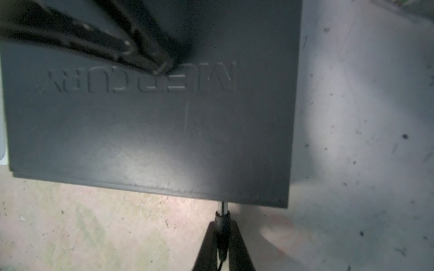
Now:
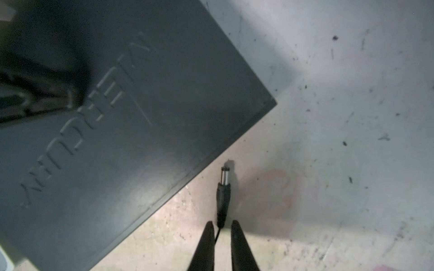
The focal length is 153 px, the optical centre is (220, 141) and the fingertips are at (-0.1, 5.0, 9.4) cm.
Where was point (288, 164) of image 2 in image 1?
[300, 219]
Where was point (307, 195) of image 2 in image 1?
[301, 258]
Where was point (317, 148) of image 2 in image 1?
[334, 222]
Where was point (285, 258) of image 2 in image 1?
out of view
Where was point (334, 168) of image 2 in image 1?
[339, 249]
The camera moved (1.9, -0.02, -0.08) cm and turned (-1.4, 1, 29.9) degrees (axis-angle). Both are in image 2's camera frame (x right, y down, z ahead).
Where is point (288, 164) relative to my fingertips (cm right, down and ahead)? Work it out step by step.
In image 1: (300, 219)
Lens distortion: small
With the camera's turn undone = (300, 219) rotated by (1.4, -1, -29.9) degrees = (323, 165)
Parallax in x = 323 - 288 = 35 px
Pixels from centre = 323 - 220 = 103 px
Depth = (focal length · move right - pixels from centre · move ahead) / parallax = (153 · 1.9 - 103 · (-0.08)) / 35 = (290.7 - (-8.24)) / 35 = 298.94 / 35 = 8.5 cm
Right of the camera = (x - centre x) · depth / focal length = (288 - 220) · 8.5 / 153 = 3.8 cm
Down from the camera = (y - centre y) · depth / focal length = (164 - 141) · 8.5 / 153 = 1.3 cm
Offset = (right, down, depth) - fingertips = (3.8, 1.3, 8.5) - (-0.1, 5.0, 9.4) = (3.9, -3.7, -0.9) cm
Between the fingers? no
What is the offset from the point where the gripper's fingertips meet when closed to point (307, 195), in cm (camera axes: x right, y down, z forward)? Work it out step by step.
In image 1: (301, 258)
Lens distortion: small, but non-square pixels can throw off triangulation
Depth by eye ≈ 9.5 cm
Right of the camera ≈ 5.4 cm
Down from the camera ≈ 3.1 cm
Offset = (right, down, depth) - fingertips = (5.4, 3.1, 9.5) - (-0.1, 5.0, 9.4) = (5.5, -1.9, 0.1) cm
Between the fingers? no
